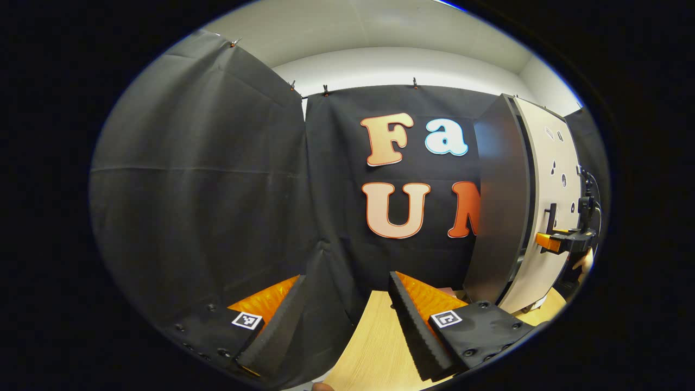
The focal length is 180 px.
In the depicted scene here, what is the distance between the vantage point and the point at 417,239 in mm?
808

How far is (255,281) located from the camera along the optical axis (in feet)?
1.595

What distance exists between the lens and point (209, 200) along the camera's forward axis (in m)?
0.375

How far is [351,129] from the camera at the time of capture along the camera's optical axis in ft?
3.007

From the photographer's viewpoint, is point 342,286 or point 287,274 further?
point 342,286

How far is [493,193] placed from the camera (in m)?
0.474

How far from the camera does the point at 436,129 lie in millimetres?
781

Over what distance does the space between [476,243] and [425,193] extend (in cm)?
38.2

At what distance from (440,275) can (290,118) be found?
1270 millimetres

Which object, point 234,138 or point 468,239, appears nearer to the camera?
point 234,138

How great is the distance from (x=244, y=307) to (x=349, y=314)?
4.114ft

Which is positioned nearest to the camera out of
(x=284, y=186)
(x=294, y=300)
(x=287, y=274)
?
(x=294, y=300)

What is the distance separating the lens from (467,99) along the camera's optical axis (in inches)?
27.74

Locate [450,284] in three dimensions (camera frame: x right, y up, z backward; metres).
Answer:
(0.586, -0.548, -0.731)

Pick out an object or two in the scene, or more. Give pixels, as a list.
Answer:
- beige door [548,178]
- wooden table [375,347]
- cabinet [499,207]

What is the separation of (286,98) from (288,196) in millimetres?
625

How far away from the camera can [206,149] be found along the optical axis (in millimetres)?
355

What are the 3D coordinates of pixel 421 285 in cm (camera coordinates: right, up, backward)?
(5.9, -7.7, -11.1)
